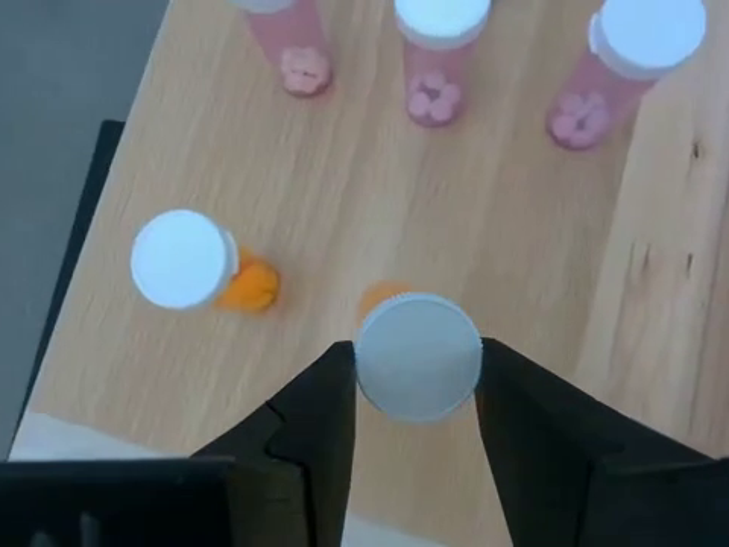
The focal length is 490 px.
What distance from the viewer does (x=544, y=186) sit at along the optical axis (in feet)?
0.606

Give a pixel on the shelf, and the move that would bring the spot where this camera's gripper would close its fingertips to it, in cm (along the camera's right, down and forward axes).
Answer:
[530, 260], offset (5.0, -2.5, 7.2)

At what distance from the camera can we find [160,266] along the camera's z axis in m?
0.128

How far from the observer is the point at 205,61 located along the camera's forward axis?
0.204 m

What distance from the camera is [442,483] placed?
0.172m

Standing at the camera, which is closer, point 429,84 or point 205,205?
point 429,84

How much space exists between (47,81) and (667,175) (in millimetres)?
1500

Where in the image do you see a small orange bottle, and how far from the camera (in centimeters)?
[418,354], 9.9 centimeters

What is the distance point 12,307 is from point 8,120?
500 mm

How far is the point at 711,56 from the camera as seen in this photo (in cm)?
33.4

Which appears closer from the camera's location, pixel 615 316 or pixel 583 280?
pixel 583 280

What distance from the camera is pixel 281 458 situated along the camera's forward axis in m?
0.059

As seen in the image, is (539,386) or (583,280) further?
(583,280)

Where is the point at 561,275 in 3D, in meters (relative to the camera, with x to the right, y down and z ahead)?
(0.072, 0.001, 0.179)

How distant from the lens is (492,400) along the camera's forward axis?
9.1cm

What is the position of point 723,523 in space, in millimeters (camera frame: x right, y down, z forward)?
(29, 20, 39)

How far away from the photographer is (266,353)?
18.4 cm

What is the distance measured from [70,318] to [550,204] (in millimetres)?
190

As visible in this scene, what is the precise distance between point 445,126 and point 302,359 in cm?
10.4
